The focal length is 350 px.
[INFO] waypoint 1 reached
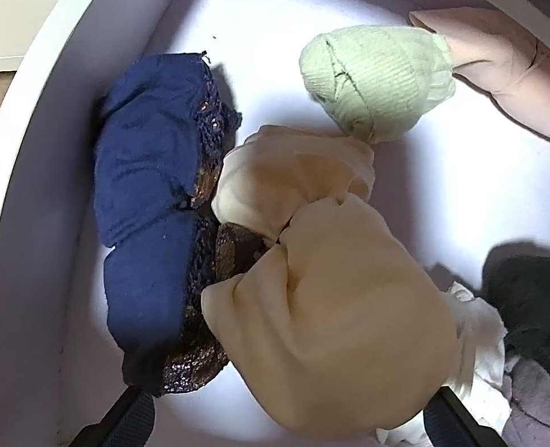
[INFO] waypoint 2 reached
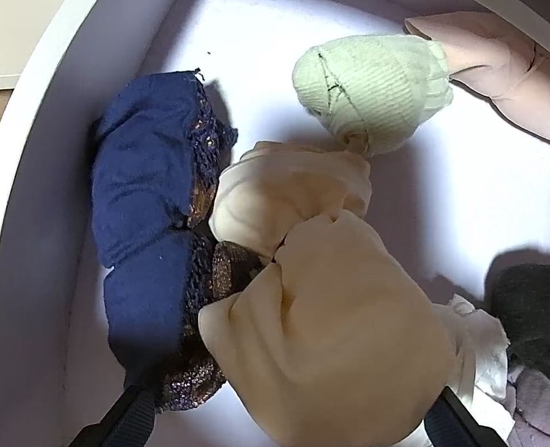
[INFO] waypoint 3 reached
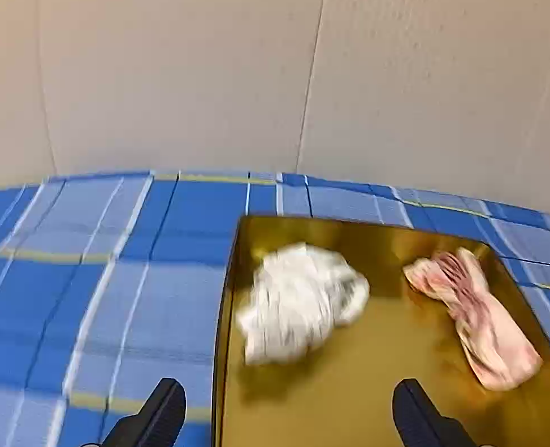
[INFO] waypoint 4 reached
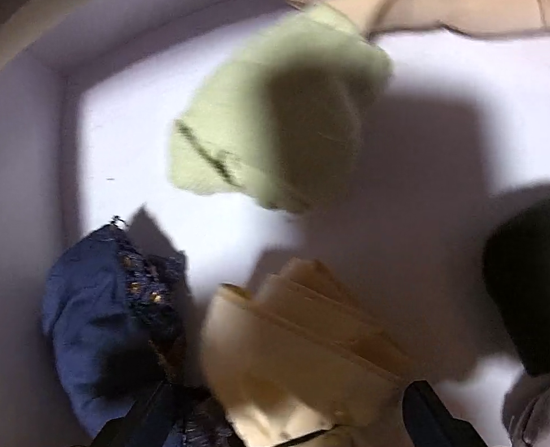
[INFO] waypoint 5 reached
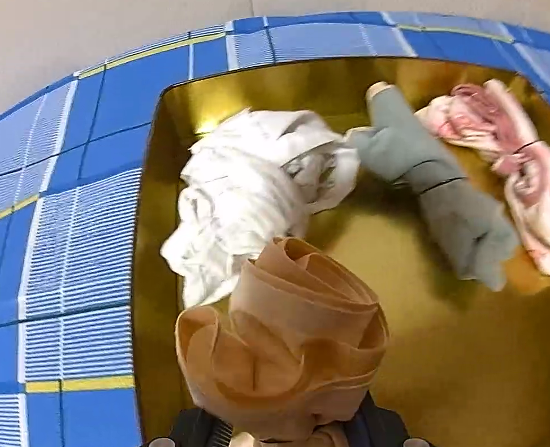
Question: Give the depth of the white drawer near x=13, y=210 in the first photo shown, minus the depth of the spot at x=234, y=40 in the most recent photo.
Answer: -6.5 inches

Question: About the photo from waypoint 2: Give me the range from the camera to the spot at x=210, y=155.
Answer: ~9.7 inches

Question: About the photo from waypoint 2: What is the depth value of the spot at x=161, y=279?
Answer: ~8.3 inches

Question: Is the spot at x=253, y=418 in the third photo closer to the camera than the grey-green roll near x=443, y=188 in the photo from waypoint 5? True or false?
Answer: false

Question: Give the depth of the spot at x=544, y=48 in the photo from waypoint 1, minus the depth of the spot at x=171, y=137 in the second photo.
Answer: 1.6 inches

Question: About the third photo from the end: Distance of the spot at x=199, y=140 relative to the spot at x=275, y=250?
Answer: ~8.7 inches

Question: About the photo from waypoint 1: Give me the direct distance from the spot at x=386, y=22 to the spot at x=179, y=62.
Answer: ~9.0 inches

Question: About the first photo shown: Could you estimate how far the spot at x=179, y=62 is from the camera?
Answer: ~9.1 inches

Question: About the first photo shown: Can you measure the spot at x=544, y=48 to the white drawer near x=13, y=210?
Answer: ~19.7 inches

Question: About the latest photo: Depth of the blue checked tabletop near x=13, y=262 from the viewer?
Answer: ~9.1 inches

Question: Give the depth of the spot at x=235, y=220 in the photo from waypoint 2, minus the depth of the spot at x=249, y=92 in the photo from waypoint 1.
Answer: -2.5 inches

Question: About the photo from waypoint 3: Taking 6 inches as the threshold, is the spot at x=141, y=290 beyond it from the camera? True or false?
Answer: true

